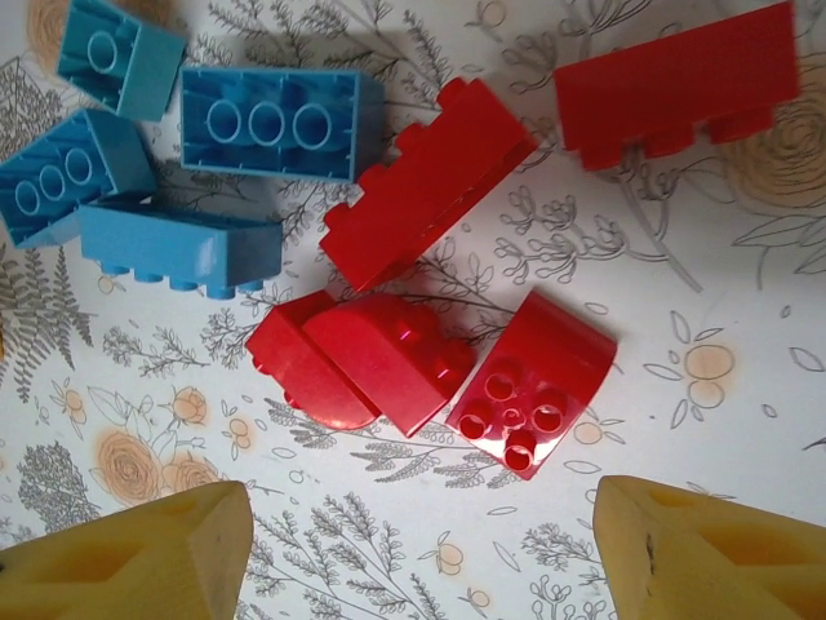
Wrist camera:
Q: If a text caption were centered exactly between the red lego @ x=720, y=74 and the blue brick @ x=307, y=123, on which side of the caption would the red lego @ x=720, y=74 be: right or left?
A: right
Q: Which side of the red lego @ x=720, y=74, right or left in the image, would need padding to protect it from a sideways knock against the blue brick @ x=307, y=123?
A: left
